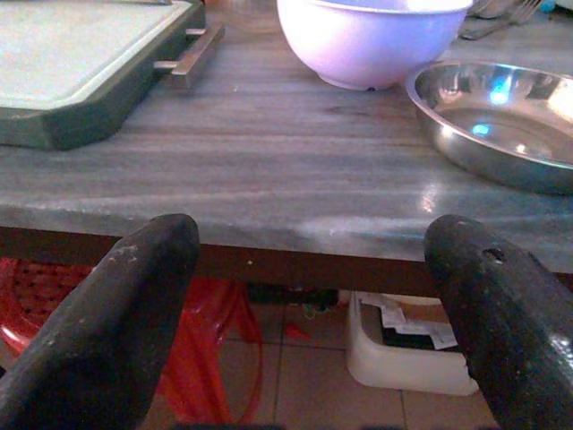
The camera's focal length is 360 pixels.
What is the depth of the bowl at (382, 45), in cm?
24.5
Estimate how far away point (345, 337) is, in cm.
86.8
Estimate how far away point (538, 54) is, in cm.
37.3
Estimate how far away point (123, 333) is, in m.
0.06
